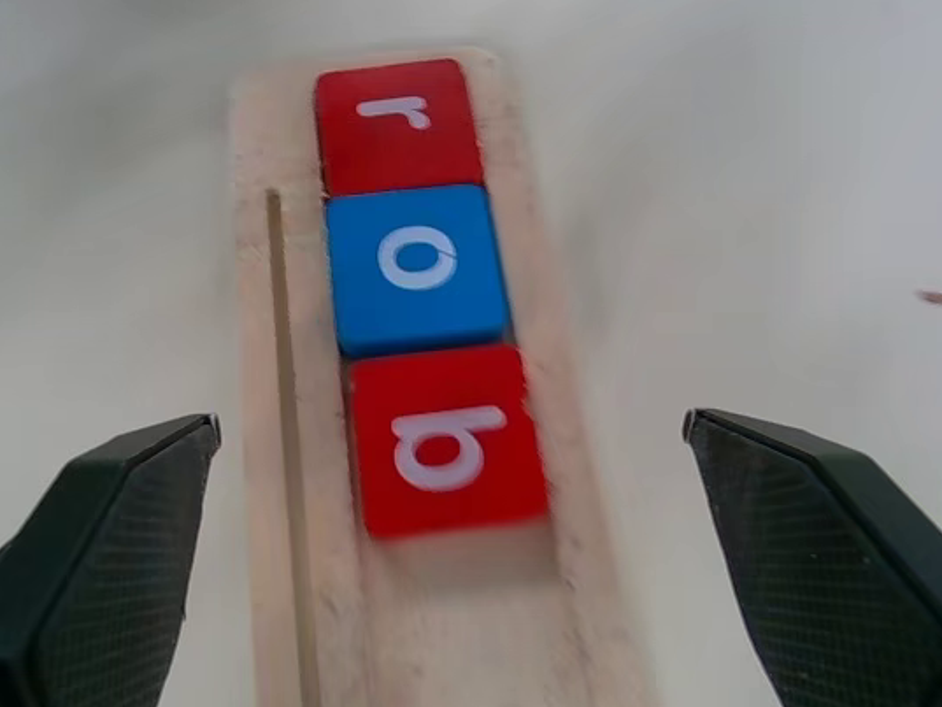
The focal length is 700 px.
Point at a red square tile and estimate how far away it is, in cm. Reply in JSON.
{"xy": [444, 439], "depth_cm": 11.6}
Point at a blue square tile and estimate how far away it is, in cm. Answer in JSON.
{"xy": [414, 251], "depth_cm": 12.9}
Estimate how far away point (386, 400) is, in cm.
11.9
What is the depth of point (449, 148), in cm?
13.9
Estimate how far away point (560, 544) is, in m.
0.119
